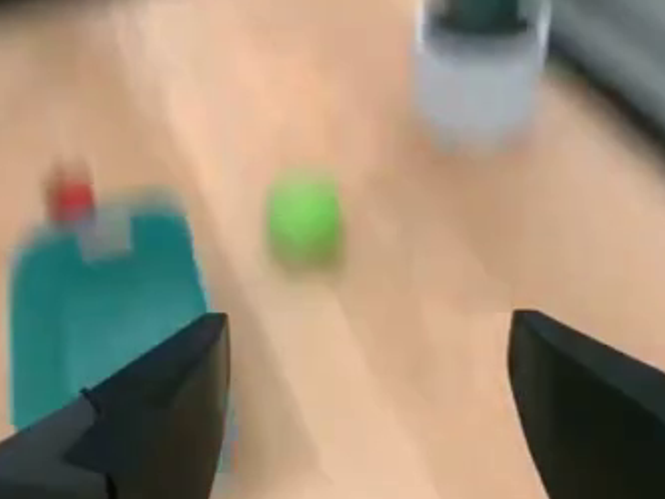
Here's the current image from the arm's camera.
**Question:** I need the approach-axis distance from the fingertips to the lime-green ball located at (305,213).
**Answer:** 28.0 cm more.

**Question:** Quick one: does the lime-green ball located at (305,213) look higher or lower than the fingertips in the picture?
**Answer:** The lime-green ball located at (305,213) is higher in the picture.

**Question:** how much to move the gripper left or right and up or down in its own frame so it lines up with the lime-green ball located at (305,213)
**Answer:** Move the gripper 1.2 cm left and 7.7 cm down.

